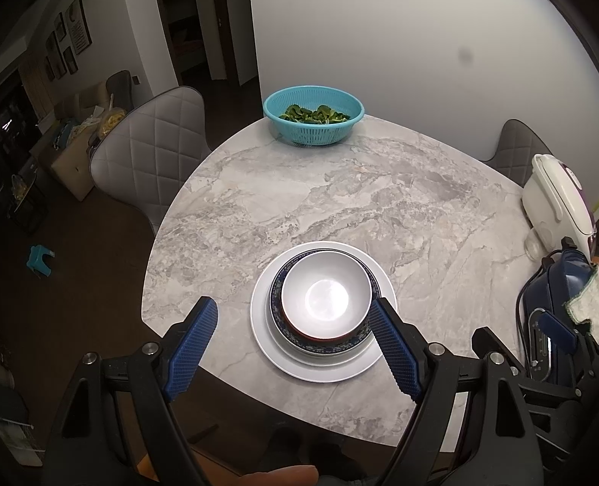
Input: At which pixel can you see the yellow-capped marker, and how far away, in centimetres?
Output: There isn't a yellow-capped marker in this view.
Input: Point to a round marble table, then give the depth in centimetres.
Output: (x=338, y=193), 47.8cm
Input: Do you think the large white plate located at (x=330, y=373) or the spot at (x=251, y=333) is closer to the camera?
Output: That's the large white plate located at (x=330, y=373).
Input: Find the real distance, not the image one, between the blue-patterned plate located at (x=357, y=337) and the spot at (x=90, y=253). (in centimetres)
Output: Somewhere around 197.7cm.
